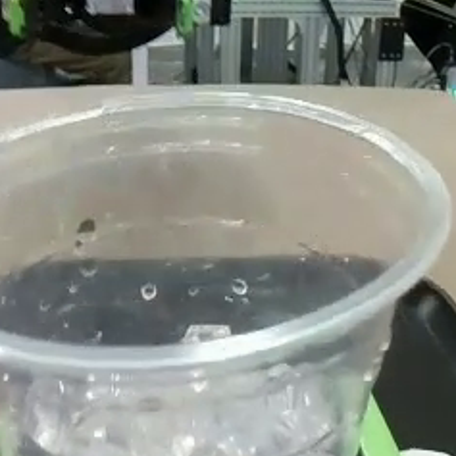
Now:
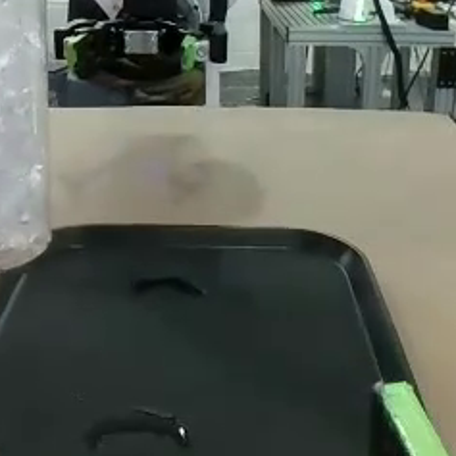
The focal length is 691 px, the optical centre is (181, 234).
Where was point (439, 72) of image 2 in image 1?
[381, 44]
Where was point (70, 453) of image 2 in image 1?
out of view
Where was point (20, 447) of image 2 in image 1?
out of view
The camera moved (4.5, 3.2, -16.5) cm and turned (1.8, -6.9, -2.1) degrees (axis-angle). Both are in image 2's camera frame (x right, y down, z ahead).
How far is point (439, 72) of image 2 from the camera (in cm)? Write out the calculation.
Same point in image 1: (381, 44)
Lens distortion: too large to triangulate
Depth ≈ 232.5 cm
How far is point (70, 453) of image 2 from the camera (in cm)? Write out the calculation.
Same point in image 1: out of view, so can't triangulate
Depth ≈ 34.3 cm
